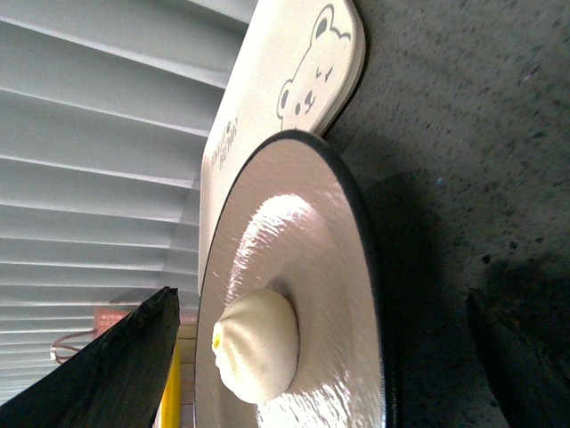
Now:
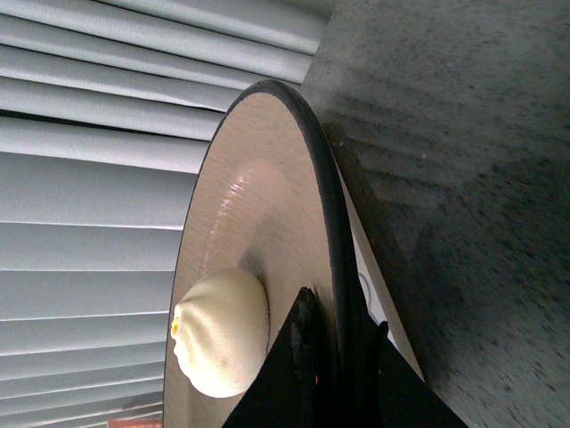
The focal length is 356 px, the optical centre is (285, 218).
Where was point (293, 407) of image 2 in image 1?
on the gripper
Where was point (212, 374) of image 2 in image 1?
moved
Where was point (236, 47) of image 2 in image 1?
out of view
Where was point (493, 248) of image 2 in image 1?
out of view
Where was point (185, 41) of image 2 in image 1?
out of view
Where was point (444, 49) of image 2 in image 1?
out of view
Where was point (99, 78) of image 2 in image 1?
out of view
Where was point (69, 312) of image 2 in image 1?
[65, 160]
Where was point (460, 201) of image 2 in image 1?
out of view
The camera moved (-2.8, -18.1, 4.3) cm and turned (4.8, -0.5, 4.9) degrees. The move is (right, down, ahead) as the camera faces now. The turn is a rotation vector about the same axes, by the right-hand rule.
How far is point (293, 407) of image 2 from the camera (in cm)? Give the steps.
Same point in image 1: it moves with the camera, so can't triangulate
Depth ≈ 5.9 cm
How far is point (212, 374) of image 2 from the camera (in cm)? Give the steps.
Same point in image 1: it moved, so can't triangulate
Depth ≈ 14.6 cm
